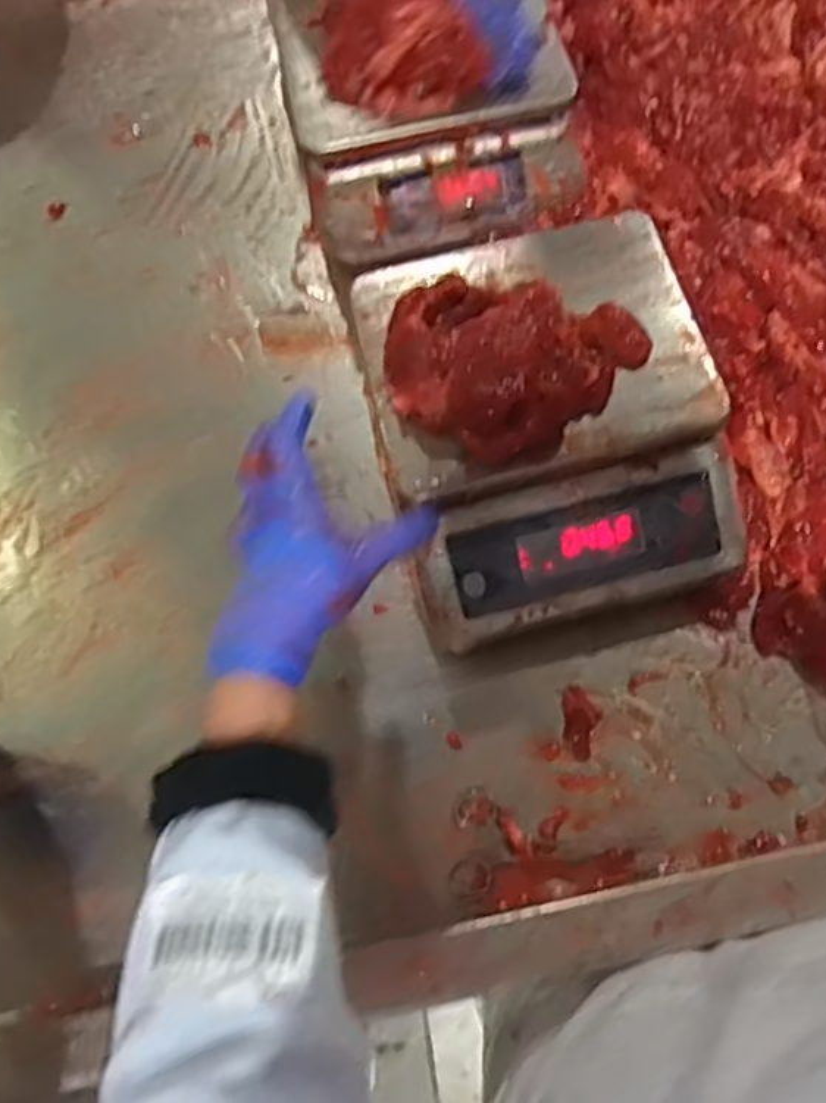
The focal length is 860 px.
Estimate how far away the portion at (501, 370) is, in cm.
55.0
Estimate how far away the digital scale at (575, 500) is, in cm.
59.7
